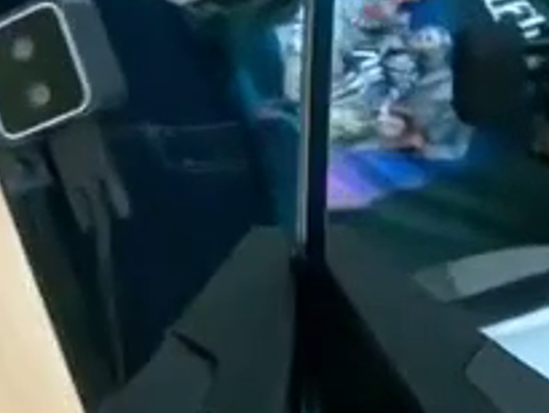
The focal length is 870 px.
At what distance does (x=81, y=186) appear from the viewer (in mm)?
340

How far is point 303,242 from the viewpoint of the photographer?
0.100 meters

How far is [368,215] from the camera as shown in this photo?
32.28 inches

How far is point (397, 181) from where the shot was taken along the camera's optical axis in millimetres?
806

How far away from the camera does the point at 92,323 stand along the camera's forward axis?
1.176 feet

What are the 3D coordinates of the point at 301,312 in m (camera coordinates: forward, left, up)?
(0.089, -0.003, -0.010)

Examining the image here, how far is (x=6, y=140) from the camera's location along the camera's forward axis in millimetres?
338

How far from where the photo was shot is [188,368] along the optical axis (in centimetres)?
7.0

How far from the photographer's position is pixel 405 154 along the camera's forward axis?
0.801 m

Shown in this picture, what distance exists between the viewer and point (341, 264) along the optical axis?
9.4 centimetres

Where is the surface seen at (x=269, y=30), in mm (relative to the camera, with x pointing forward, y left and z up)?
(858, 6, 176)
